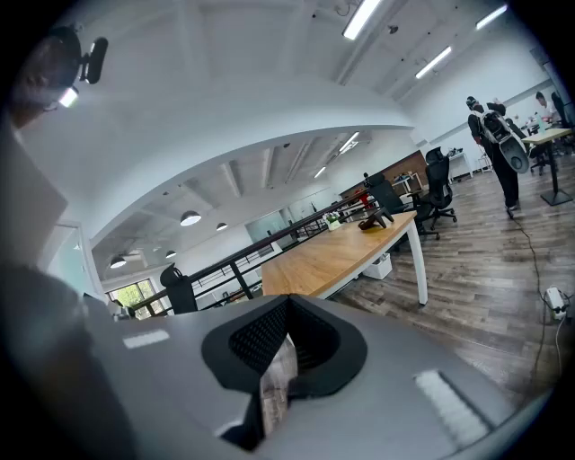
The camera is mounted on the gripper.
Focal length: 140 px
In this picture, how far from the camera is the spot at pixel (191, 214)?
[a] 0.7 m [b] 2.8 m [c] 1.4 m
b
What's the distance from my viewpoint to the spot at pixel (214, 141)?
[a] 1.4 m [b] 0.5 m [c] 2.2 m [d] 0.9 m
a
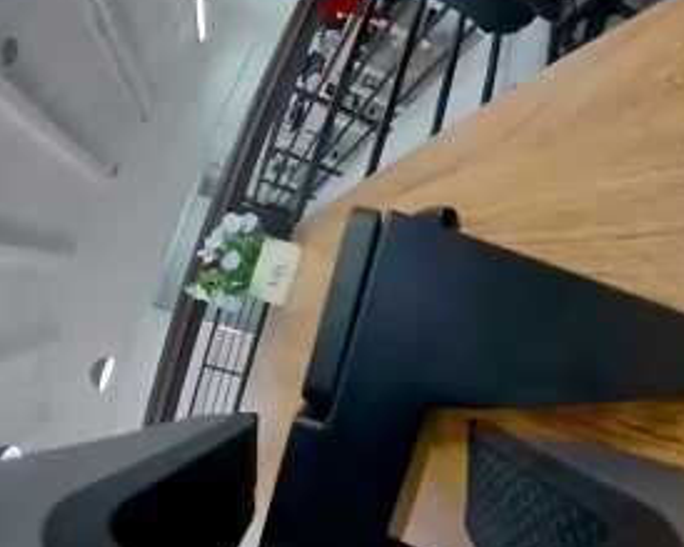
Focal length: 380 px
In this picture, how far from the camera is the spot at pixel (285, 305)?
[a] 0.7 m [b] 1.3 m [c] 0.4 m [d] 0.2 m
a
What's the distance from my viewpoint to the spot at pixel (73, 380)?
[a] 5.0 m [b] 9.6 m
a
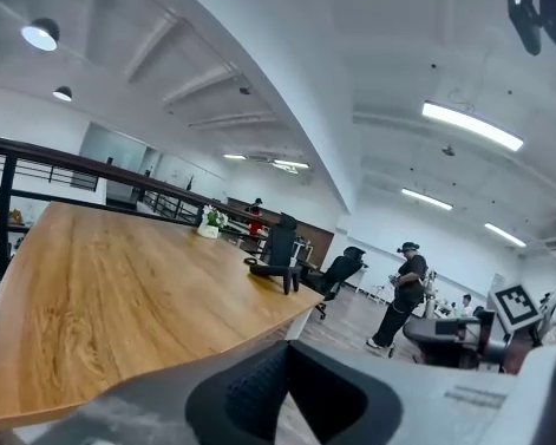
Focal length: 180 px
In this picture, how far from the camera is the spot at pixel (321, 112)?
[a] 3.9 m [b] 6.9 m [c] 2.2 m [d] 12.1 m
c
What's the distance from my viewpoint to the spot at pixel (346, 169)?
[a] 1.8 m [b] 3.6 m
b
